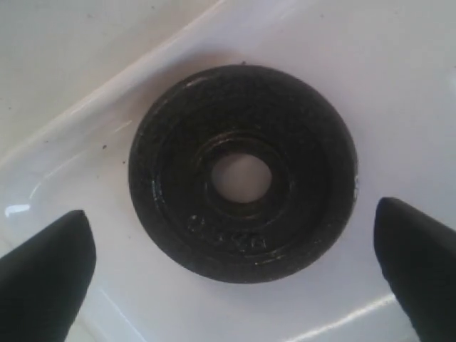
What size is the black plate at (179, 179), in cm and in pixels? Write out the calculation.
Physical span ≈ 9.0 cm
Opposite edges: (129, 174), (356, 174)
Span in the image = 356 - 129 = 227 px
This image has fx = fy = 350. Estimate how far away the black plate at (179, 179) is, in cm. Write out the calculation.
Depth = focal length * physical span / span in the image = 350 * 9.0 / 227 = 13.9 cm
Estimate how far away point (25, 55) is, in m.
0.149
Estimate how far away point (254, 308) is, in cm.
16.7
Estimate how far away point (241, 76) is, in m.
0.131
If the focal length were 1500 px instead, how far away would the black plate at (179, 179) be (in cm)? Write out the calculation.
Depth = focal length * physical span / span in the image = 1500 * 9.0 / 227 = 59.5 cm
